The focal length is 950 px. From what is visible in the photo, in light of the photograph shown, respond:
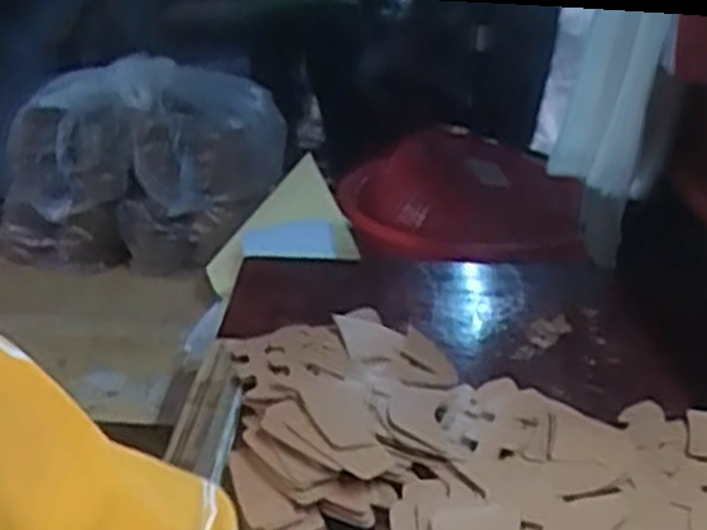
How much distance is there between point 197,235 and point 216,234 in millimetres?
30

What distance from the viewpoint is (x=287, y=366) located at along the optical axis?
2.133 ft

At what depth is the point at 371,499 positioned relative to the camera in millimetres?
539

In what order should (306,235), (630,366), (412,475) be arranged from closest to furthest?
(412,475) < (630,366) < (306,235)

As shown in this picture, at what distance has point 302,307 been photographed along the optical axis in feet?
2.806

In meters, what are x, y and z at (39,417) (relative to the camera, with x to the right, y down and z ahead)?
(-0.087, 0.042, 0.264)

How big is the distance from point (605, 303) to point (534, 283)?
0.102 m

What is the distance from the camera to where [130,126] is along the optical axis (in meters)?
1.336

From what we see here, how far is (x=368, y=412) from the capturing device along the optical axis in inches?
23.15

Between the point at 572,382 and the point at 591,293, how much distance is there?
0.126 metres

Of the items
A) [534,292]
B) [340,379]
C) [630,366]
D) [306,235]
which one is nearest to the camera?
[340,379]

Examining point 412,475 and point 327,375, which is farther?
point 327,375

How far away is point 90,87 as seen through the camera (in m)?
1.399

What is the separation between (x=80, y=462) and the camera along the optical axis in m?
0.265

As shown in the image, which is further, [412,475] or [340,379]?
[340,379]

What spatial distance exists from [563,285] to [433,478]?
372 millimetres

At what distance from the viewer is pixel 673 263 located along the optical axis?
81.4 centimetres

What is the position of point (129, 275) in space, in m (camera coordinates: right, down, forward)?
(-0.341, 0.016, 1.441)

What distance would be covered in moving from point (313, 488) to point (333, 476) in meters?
0.017

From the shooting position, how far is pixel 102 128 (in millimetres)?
1341

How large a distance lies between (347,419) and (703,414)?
240mm

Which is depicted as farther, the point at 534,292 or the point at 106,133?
the point at 106,133

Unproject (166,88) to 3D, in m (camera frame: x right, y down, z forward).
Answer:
(-0.263, -0.247, 1.329)
